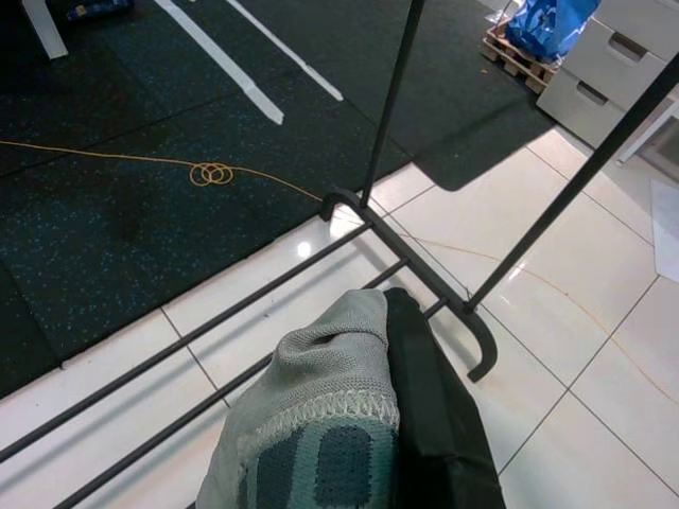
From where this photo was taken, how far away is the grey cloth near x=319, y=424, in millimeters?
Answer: 64
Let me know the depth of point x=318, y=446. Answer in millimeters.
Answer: 63
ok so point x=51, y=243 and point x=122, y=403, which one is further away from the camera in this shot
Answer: point x=51, y=243
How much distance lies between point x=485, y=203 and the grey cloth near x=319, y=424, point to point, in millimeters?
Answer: 1122
